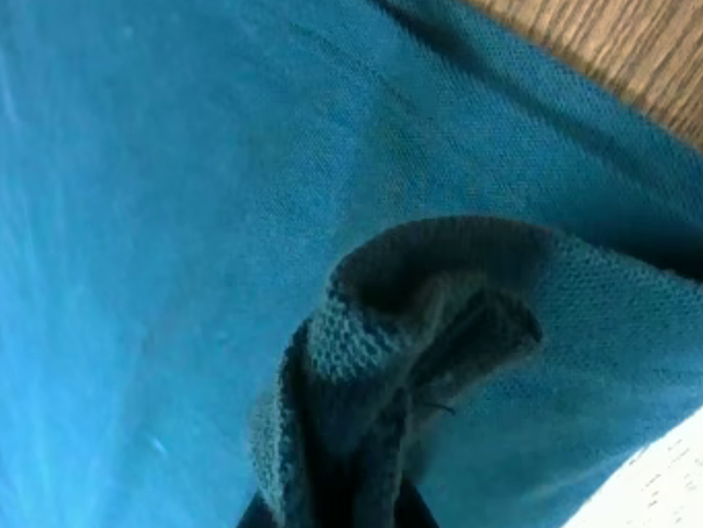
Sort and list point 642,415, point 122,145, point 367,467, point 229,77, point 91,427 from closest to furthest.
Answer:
point 367,467, point 642,415, point 229,77, point 122,145, point 91,427

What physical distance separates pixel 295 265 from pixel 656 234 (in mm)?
107

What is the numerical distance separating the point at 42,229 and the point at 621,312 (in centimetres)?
27.1

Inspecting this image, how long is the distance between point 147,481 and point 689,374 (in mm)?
266

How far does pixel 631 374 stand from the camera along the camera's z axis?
0.15 metres

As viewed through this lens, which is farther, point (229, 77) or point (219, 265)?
point (219, 265)

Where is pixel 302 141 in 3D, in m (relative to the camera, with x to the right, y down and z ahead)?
(-0.014, -0.035, 0.191)

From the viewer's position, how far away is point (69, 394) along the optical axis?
1.180 ft

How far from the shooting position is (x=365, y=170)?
179 mm

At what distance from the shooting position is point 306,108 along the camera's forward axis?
18.6 centimetres

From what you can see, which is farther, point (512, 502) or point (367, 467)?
point (512, 502)

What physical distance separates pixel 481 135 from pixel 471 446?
81 mm

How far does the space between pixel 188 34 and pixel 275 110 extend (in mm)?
42

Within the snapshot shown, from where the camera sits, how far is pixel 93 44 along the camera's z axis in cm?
24.0

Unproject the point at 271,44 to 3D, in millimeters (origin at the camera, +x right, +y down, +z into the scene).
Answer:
(-23, -63, 187)

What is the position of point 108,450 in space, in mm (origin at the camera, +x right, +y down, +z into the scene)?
(-125, 95, 346)

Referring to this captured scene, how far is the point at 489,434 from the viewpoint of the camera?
0.17 metres

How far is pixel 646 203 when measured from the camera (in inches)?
5.37

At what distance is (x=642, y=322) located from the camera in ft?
0.46

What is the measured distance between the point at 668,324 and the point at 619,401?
0.02 m

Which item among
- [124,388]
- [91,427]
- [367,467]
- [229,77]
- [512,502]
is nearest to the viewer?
[367,467]

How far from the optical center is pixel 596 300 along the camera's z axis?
14.3 centimetres
